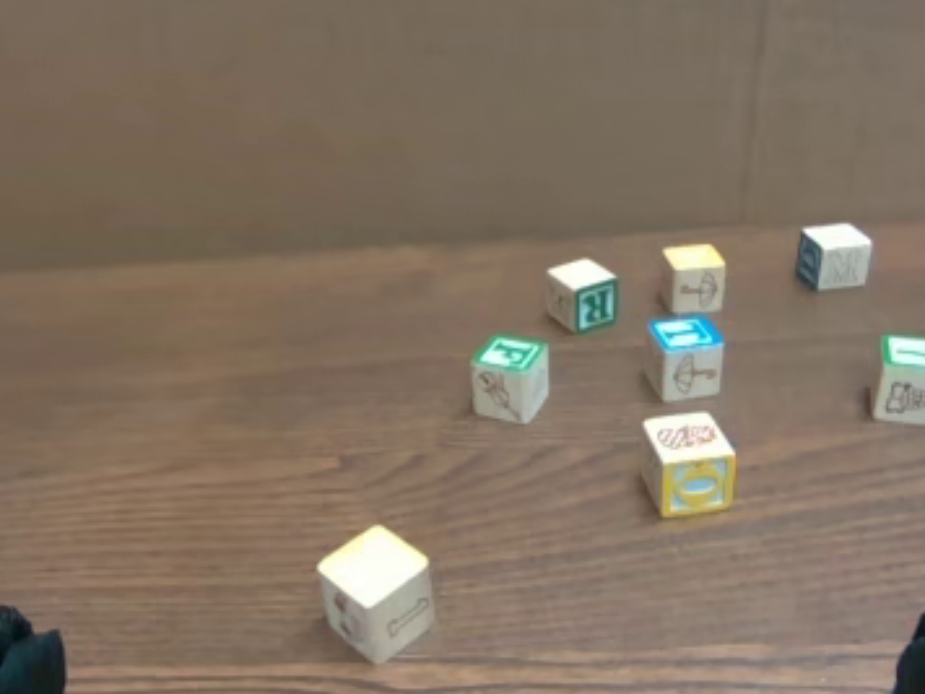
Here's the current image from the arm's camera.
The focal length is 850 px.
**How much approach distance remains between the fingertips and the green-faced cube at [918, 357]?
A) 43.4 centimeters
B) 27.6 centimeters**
B) 27.6 centimeters

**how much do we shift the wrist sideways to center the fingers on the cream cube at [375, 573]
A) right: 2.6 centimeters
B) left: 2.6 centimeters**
B) left: 2.6 centimeters

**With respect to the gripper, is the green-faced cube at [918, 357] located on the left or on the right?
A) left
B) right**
B) right

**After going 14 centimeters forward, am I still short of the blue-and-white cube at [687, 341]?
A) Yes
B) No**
A) Yes

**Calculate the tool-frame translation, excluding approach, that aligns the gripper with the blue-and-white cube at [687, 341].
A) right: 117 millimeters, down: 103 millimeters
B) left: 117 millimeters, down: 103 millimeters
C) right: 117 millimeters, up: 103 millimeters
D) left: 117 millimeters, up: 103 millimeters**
A) right: 117 millimeters, down: 103 millimeters

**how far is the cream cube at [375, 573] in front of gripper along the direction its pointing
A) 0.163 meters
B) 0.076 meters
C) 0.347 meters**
A) 0.163 meters

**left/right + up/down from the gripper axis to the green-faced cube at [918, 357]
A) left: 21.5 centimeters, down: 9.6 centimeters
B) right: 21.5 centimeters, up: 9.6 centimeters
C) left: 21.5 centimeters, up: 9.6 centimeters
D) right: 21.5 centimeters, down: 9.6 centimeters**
D) right: 21.5 centimeters, down: 9.6 centimeters

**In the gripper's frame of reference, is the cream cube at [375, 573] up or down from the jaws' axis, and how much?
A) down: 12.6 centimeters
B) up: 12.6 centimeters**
A) down: 12.6 centimeters

